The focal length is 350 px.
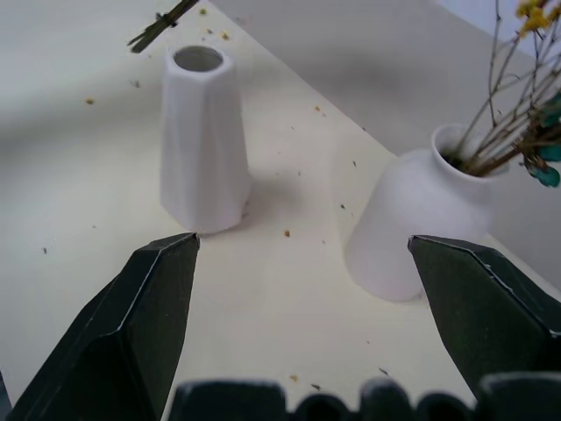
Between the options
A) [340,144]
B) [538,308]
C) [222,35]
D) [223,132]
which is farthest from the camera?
[222,35]

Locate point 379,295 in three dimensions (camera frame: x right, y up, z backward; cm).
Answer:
(8.6, -7.2, -29.2)

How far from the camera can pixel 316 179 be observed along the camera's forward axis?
37.1cm

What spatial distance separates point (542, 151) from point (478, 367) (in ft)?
0.50

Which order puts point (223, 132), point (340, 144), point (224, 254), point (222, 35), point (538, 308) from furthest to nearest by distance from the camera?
point (222, 35)
point (340, 144)
point (224, 254)
point (223, 132)
point (538, 308)

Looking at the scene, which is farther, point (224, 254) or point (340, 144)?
point (340, 144)

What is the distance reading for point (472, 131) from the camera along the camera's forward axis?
21.5cm

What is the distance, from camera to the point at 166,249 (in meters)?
0.08

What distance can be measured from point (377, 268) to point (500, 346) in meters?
0.21

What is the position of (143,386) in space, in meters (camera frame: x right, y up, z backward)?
(-0.024, -0.032, -0.063)

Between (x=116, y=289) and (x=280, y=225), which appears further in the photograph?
(x=280, y=225)

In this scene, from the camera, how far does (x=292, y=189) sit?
35.8 cm

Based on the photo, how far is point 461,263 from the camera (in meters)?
0.08

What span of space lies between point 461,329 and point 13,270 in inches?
11.99

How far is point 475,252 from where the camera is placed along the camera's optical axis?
7.6cm

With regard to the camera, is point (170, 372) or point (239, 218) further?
point (239, 218)

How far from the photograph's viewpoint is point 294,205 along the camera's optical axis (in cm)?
34.6

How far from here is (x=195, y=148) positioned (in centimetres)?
23.5

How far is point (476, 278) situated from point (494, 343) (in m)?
0.01

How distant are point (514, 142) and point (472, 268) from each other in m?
0.15

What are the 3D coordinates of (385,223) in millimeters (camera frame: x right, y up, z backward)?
(76, -10, -243)

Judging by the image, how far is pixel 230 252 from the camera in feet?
0.99
